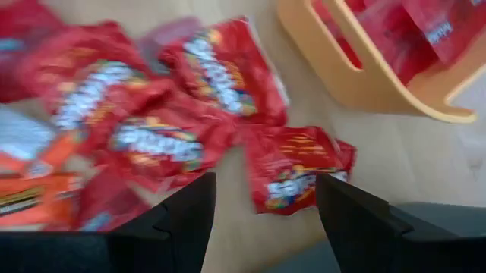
Depth estimate for the red packet at pixel [299, 174], please.
164 mm.
Looking at the image, is the red packet at pixel [299, 174] situated on the gripper's left or right?
Right.
